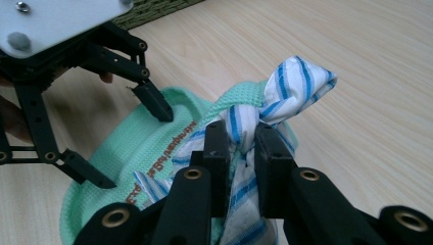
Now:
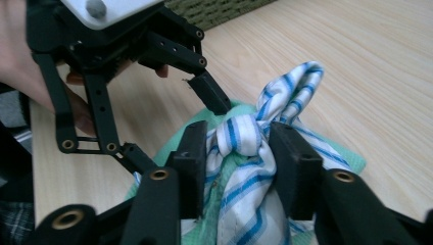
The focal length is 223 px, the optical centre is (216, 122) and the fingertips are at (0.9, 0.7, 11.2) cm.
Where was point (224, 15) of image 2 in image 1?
[172, 5]
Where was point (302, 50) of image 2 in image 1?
[245, 41]
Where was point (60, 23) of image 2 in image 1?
out of view
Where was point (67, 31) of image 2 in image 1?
out of view
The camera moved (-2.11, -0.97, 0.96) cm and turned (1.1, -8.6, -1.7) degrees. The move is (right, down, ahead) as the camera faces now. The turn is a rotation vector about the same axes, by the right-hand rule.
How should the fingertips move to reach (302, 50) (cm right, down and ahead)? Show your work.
Match in image 1: (245, 41)
Lens distortion: small
With the camera's turn undone = (245, 41) rotated by (-1.1, 8.6, 1.7) degrees = (282, 45)
Shift in x = 282 - 302 = -20 px
Pixels from centre = 282 - 216 = 66 px
Depth = (focal length * move right - pixels from centre * move ahead) / shift = (223 * (-2.11) - 66 * 0.96) / (-20) = (-470.53 - 63.36) / (-20) = -533.89 / (-20) = 26.7 cm
Right of the camera ~ 10.5 cm
Down from the camera ~ -8.7 cm
Offset = (right, down, depth) - fingertips = (10.5, -8.7, 26.7) - (0.9, 0.7, 11.2) = (9.6, -9.4, 15.5) cm
If I closed now, would that point be between the fingertips? no
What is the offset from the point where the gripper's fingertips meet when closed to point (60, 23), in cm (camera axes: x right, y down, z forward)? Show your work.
Match in image 1: out of view, so can't triangulate
Estimated depth ~ 12.1 cm
Right of the camera = (x - centre x) * depth / focal length = (60 - 216) * 12.1 / 223 = -8.5 cm
Down from the camera = (y - centre y) * depth / focal length = (23 - 122) * 12.1 / 223 = -5.4 cm
Offset = (right, down, depth) - fingertips = (-8.5, -5.4, 12.1) - (0.9, 0.7, 11.2) = (-9.4, -6.1, 0.9) cm
If I closed now, would that point be between the fingertips? no
